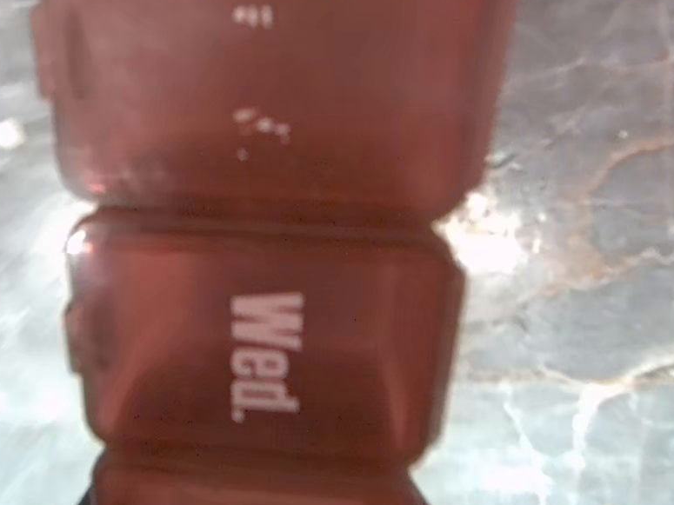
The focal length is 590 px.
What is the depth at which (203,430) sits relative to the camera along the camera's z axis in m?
0.066

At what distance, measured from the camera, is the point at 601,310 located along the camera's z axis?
0.119m

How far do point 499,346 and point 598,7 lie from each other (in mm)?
59

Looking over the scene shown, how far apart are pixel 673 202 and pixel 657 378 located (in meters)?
0.034

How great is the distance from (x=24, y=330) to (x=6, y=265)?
1.4cm

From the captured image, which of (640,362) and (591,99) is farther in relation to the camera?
(640,362)

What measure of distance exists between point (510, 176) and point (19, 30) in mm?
88

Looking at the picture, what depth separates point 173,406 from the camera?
64mm

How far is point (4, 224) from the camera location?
106 millimetres

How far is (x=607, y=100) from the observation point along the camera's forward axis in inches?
4.00

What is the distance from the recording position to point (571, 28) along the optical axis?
0.096 meters

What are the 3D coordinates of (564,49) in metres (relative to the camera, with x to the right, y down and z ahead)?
(0.035, -0.031, 0.097)

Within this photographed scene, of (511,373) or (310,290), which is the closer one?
(310,290)

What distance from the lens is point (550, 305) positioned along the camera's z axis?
0.388 ft

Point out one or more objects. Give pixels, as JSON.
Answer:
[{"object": "containers", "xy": [274, 30]}]

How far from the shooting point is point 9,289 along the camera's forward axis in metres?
0.112

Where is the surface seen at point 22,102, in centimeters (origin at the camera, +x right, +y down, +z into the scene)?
(-5.6, -2.5, 9.5)

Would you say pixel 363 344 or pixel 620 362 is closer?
pixel 363 344
